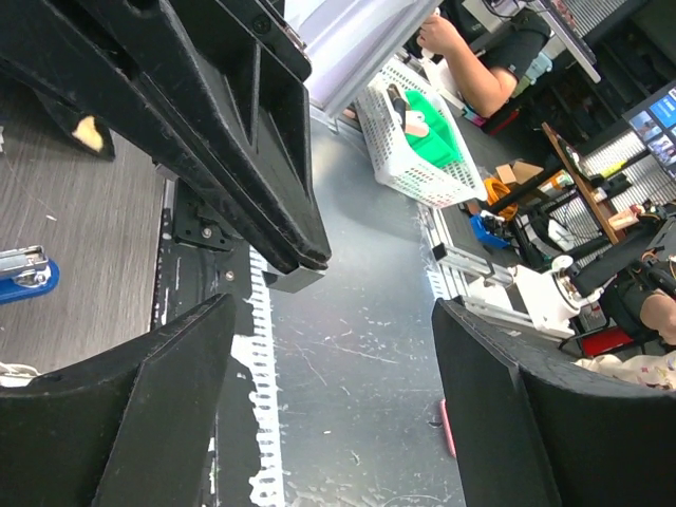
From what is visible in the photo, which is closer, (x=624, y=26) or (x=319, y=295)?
(x=319, y=295)

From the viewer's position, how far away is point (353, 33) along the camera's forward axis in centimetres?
37.9

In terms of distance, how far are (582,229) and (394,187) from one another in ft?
9.942

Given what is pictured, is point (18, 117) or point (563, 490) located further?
point (18, 117)

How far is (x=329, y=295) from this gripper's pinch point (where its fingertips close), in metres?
0.408

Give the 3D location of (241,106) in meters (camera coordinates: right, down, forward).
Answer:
(-0.028, -0.043, 0.120)

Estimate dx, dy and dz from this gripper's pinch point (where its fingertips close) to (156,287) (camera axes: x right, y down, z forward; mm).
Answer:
(-177, 15, 258)

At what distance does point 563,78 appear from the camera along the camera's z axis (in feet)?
16.825

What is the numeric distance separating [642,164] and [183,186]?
369.3 centimetres

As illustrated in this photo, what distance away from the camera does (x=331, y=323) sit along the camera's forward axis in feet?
1.739

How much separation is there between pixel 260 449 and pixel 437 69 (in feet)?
4.344

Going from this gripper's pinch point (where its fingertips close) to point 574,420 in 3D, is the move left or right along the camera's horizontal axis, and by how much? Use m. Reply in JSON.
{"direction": "right", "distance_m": 0.037}

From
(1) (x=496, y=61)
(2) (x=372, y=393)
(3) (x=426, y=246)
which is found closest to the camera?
(2) (x=372, y=393)

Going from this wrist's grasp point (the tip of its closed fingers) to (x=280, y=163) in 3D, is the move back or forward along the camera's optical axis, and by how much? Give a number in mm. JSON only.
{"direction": "back", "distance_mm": 26}

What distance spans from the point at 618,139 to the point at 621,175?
96.5 centimetres

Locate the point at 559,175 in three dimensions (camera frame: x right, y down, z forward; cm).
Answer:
(183.7, -66.0, 342.6)

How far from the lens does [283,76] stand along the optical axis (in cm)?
15.0

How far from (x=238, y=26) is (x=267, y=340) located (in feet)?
1.205

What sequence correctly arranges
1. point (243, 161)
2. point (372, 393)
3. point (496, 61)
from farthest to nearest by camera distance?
point (496, 61)
point (372, 393)
point (243, 161)

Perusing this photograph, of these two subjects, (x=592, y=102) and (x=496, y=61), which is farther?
(x=592, y=102)

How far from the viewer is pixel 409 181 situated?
0.805 m

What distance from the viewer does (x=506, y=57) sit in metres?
1.257

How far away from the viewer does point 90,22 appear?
109 millimetres

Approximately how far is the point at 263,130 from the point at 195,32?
3.7 centimetres

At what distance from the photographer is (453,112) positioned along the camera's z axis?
1.393 m

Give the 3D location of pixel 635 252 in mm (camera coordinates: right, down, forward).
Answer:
(627, -5, 867)

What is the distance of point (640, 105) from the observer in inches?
127.70
